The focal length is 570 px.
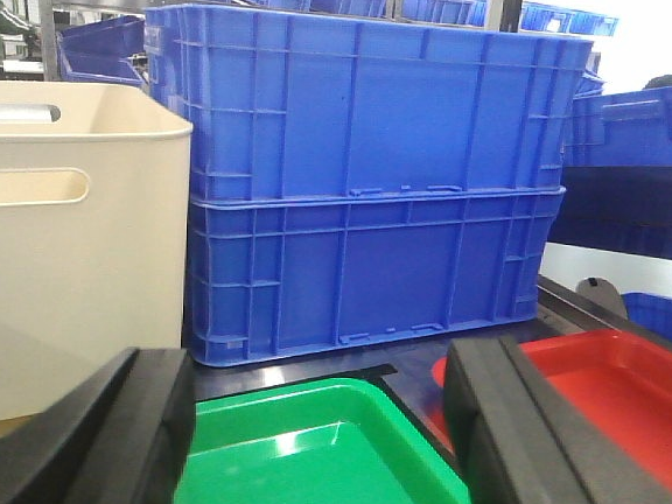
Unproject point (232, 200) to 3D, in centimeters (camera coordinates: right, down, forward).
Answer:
(-8.9, -4.5, 49.2)

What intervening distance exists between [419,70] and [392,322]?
0.26 metres

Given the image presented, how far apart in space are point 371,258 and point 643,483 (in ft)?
1.65

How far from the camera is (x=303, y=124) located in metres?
0.50

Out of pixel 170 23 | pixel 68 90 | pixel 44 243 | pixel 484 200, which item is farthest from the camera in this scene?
pixel 68 90

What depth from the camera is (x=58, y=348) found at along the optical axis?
0.44m

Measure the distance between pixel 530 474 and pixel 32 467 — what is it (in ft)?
0.21

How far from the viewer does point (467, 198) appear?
593 millimetres

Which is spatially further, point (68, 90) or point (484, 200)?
point (68, 90)

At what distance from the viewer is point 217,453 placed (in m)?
0.44

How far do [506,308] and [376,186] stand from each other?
24.1 centimetres

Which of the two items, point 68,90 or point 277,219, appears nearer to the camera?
point 277,219

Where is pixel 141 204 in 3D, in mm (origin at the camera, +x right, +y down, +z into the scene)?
(-146, -35, 427)

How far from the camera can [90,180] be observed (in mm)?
401

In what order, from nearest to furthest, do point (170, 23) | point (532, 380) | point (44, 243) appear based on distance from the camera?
1. point (532, 380)
2. point (44, 243)
3. point (170, 23)

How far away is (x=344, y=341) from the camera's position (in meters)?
0.59

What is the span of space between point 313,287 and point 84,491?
482mm

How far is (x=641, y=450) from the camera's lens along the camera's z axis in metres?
0.49

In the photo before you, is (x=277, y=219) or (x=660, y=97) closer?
(x=277, y=219)

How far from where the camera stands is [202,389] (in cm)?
51.6

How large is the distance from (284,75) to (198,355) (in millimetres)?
269

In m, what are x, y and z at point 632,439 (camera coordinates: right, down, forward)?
(0.251, 0.158, 0.503)

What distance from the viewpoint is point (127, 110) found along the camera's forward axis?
652 mm
